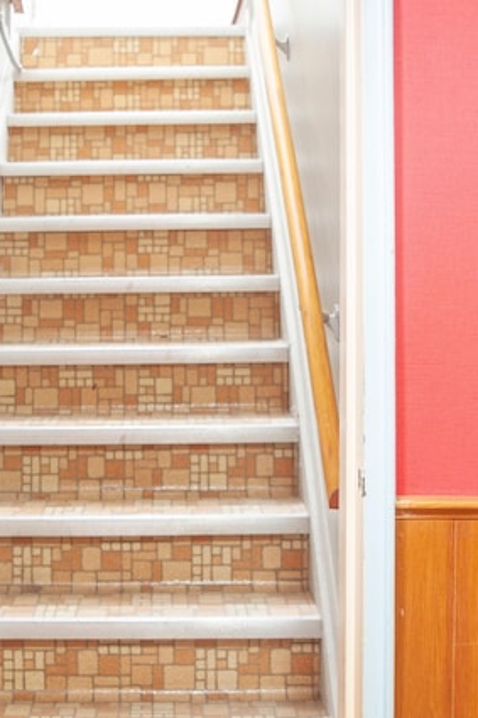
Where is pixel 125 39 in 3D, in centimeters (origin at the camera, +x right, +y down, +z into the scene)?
(-46, -131, 456)

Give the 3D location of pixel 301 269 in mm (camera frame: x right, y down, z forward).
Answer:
(157, -222, 2730)

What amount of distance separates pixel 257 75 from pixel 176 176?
0.59m

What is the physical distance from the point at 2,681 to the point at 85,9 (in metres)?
3.72

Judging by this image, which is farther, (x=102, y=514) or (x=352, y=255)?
(x=102, y=514)

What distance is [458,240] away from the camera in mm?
1709

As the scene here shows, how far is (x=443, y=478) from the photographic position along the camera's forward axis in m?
1.72

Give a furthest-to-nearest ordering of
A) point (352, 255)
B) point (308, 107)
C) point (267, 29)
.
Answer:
1. point (267, 29)
2. point (308, 107)
3. point (352, 255)

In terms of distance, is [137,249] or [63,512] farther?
[137,249]

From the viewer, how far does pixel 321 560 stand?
2.74 meters

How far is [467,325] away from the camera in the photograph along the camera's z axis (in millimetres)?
1711

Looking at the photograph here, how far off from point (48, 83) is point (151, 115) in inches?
21.6

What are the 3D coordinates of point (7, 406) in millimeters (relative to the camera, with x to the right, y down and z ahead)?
(-697, 145, 3292)

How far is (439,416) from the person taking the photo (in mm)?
1718

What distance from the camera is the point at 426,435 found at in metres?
1.72

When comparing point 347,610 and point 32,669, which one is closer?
point 347,610

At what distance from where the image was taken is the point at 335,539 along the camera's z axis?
264 centimetres

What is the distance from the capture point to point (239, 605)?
282 cm

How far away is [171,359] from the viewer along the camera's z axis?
324 centimetres

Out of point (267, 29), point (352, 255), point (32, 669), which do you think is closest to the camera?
point (352, 255)

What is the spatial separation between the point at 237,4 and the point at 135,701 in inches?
137

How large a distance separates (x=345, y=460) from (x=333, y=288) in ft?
4.16

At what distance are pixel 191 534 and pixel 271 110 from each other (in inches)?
53.2
